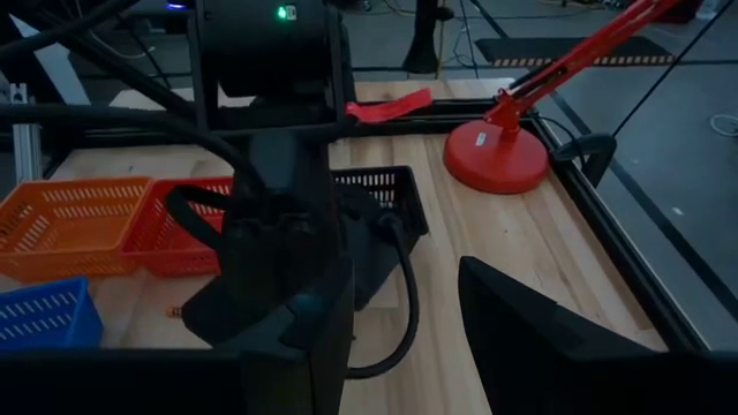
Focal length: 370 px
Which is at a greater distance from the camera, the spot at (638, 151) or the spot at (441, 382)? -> spot at (638, 151)
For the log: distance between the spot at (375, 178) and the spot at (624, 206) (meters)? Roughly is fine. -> 1.73
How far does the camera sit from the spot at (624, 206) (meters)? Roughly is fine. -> 1.74
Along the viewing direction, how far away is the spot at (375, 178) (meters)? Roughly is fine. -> 0.47
